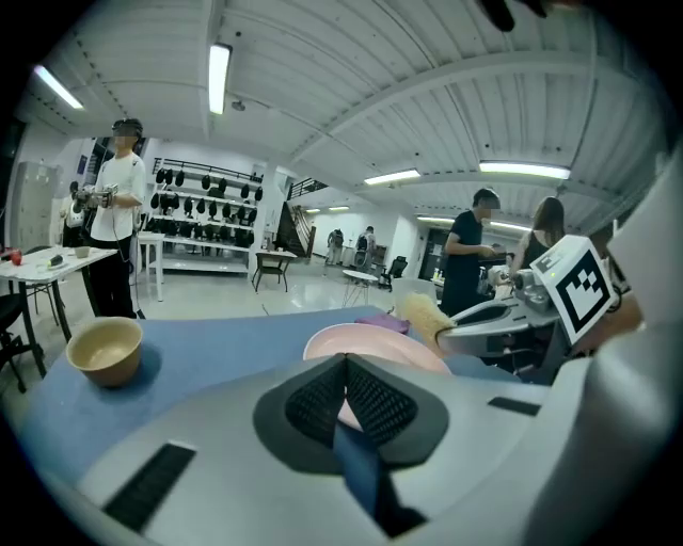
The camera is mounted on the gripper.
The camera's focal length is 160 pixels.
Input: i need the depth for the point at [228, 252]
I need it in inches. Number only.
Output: 120.8
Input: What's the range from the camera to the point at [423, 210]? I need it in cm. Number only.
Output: 448.5
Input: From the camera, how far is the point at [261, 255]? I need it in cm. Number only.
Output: 244.9
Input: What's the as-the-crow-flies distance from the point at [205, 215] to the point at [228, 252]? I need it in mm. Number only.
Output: 973
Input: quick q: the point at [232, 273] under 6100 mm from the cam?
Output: yes
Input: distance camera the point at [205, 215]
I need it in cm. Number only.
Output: 227.9
